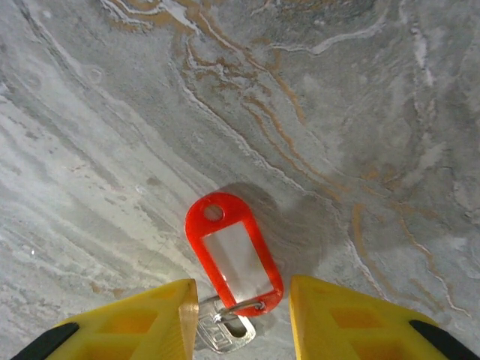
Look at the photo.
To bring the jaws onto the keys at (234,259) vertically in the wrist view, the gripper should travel 0.7 cm up.
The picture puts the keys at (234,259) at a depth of 9.6 cm.
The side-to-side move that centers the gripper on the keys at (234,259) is 0.3 cm left.
